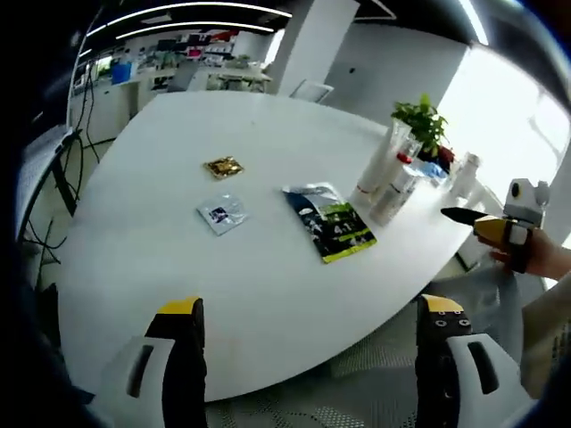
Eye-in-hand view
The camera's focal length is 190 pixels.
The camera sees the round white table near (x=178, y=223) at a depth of 22 cm.
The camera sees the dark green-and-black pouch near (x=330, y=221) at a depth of 31 cm.
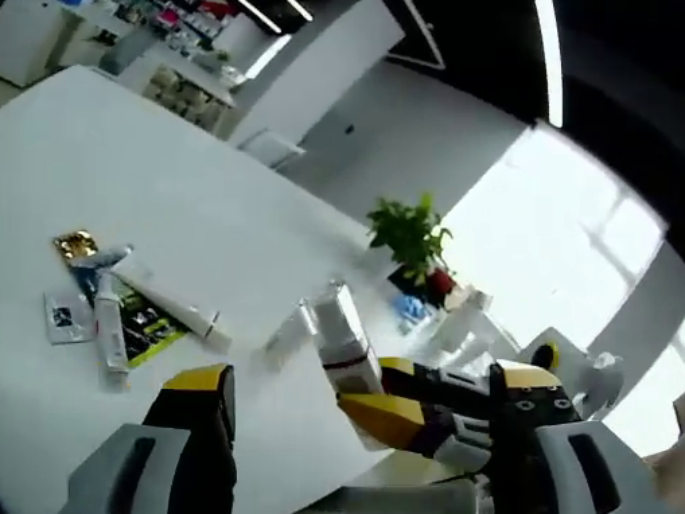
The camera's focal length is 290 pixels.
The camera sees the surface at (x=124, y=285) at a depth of 28 cm.
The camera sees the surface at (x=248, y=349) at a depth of 38 cm.
